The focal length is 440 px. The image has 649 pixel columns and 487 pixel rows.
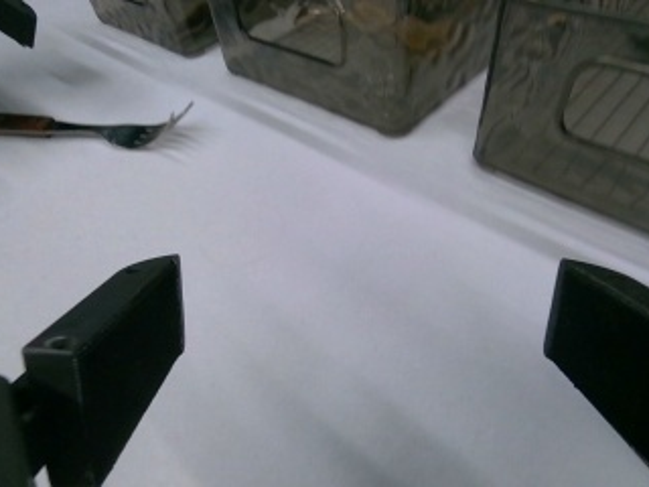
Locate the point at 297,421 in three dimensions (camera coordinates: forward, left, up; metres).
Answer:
(0.141, 0.009, -0.057)

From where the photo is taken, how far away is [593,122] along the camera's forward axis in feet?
0.725

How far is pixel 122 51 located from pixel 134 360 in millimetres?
351

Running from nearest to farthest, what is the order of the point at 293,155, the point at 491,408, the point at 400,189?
1. the point at 491,408
2. the point at 400,189
3. the point at 293,155

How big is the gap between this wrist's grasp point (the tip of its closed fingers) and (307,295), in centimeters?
6.4

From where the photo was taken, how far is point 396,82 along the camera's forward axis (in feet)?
0.693

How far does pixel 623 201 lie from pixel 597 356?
0.388 ft

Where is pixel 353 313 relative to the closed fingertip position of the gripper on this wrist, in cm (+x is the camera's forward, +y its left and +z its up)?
(5.2, -0.3, -2.0)

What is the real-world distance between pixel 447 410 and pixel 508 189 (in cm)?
10.6

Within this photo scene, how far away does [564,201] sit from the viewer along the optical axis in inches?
7.41

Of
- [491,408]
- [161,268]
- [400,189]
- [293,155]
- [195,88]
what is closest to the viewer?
[161,268]

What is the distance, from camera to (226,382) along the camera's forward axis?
0.153 m

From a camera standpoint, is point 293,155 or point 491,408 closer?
point 491,408

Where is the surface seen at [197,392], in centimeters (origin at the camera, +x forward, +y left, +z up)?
(15.2, 4.4, -5.2)

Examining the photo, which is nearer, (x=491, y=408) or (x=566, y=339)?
(x=566, y=339)

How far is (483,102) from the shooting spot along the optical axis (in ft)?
0.623

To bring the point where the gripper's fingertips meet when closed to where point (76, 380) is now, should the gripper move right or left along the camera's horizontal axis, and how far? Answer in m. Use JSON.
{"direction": "left", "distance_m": 0.042}

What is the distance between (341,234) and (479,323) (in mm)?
68

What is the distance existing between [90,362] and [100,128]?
0.247 m

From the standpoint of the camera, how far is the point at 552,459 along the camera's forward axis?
124 mm

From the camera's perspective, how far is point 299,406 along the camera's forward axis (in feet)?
0.471

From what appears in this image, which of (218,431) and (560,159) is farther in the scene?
(560,159)

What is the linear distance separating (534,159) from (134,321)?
6.84 inches

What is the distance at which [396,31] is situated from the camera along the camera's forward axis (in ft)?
0.632

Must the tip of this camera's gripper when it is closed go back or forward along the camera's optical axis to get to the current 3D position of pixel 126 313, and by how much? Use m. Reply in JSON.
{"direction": "back", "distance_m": 0.041}

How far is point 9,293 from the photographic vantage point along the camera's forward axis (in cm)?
19.3

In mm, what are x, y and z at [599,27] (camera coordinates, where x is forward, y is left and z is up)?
(142, -89, 70)
